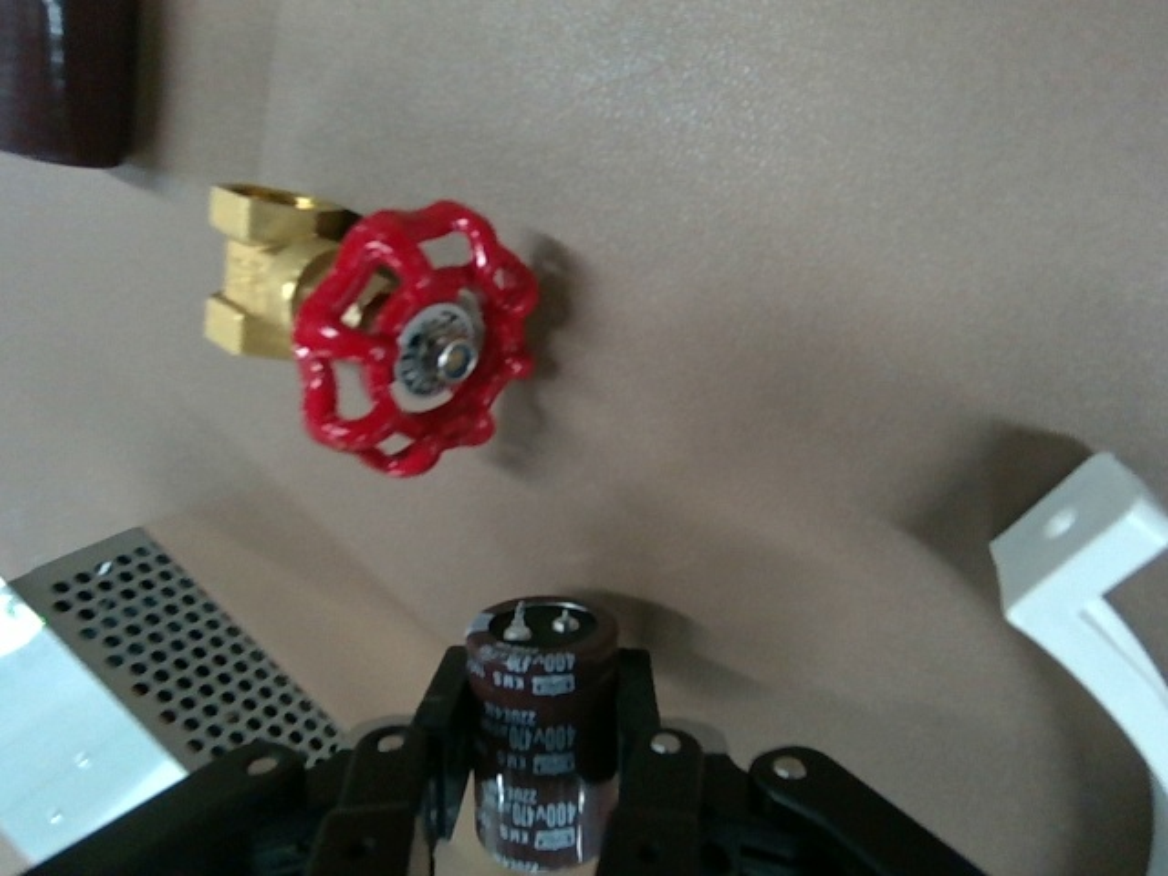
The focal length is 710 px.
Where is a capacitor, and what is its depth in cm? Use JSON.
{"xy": [541, 652], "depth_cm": 12.7}
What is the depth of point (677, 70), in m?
0.127
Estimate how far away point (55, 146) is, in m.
0.162
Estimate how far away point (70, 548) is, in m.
0.234
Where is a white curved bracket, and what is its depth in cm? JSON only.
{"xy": [1097, 528], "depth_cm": 10.3}
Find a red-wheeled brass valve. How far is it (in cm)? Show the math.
Location: (435, 354)
Edges: (347, 451), (485, 221)
Apparent size = sqrt((485 - 347)^2 + (451 - 221)^2) = 268 px
True size ≈ 4.7 cm
Distance from the camera = focal length * true size / apparent size = 710 * 4.7 / 268 = 12.5 cm
